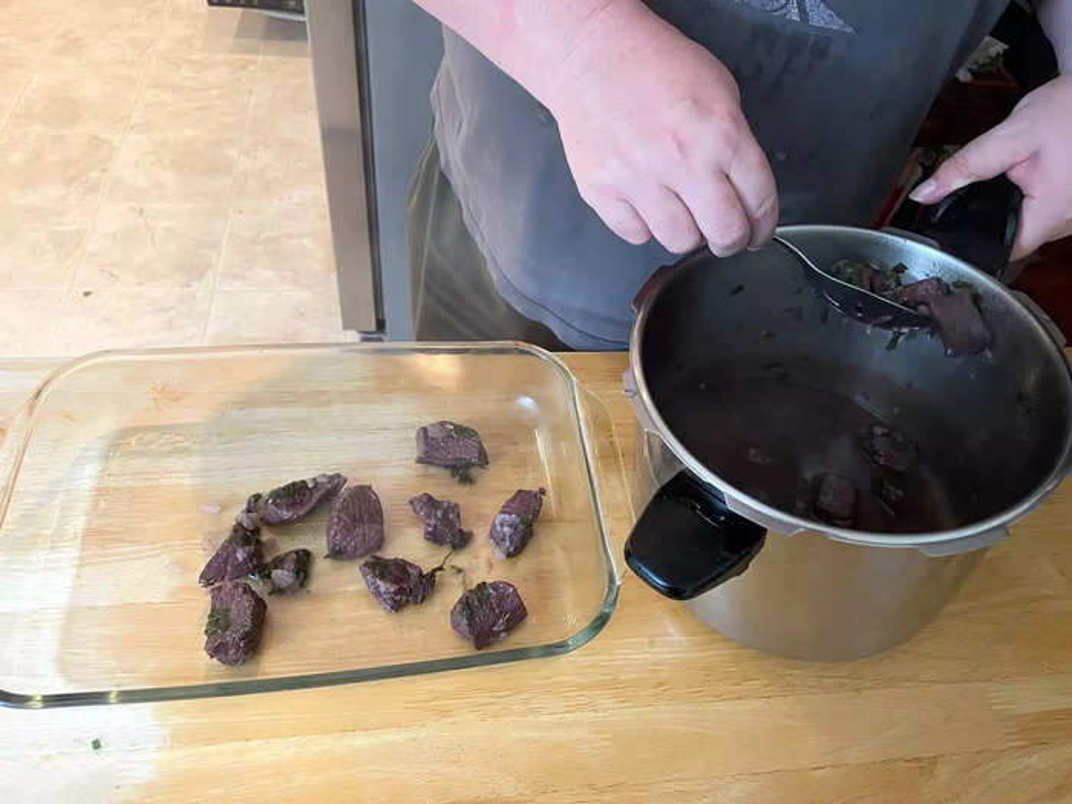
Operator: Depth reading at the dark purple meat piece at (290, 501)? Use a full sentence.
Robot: The dark purple meat piece at (290, 501) has a depth from the camera of 81.6 cm.
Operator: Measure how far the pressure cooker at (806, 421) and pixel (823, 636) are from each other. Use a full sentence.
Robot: The pressure cooker at (806, 421) and pixel (823, 636) sit about 13.2 cm from each other.
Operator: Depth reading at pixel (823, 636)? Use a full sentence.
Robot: From the look of it, pixel (823, 636) is 73.3 cm from the camera.
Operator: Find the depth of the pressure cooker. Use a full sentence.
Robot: From where the picture was taken, the pressure cooker is about 80.5 cm away.
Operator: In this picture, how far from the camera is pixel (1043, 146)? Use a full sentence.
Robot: The distance from the camera to pixel (1043, 146) is 76.7 cm.
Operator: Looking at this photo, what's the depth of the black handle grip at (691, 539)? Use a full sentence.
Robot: The distance from the camera to the black handle grip at (691, 539) is 66.3 cm.
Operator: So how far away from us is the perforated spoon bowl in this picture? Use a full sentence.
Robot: Relative to the camera, the perforated spoon bowl sits at a depth of 78.5 cm.
